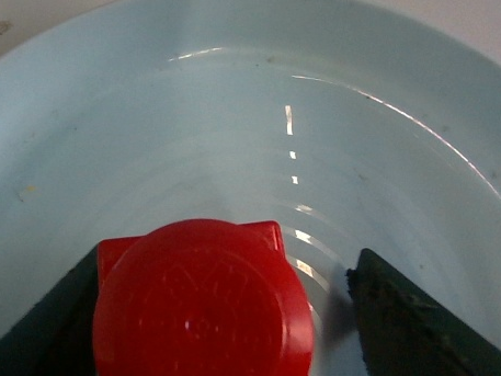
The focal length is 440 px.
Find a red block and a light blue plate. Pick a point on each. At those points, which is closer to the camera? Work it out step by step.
Red block: at (204, 319), depth ≈ 6.5 cm
Light blue plate: at (49, 139), depth ≈ 12.1 cm
Compare the depths: 6.5 < 12.1
Answer: red block
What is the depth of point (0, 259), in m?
0.11
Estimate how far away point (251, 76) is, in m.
0.13
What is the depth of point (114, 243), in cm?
8.4
